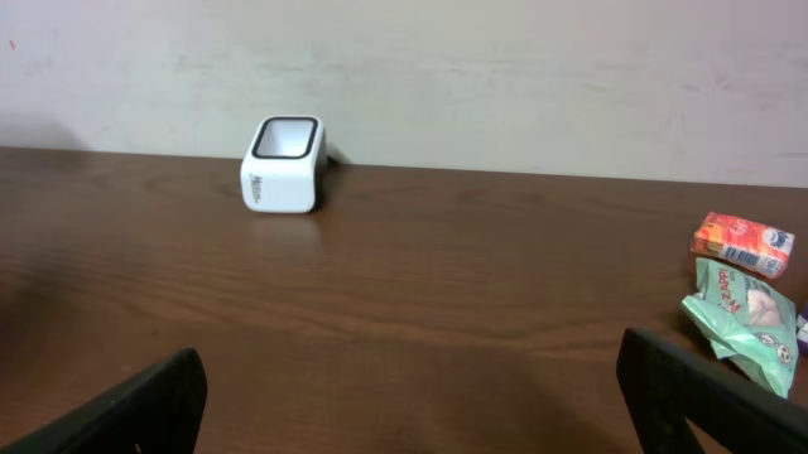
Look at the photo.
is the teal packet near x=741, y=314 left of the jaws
No
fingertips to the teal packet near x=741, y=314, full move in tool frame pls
0.263 m to the right, 0.122 m down, 0.187 m forward
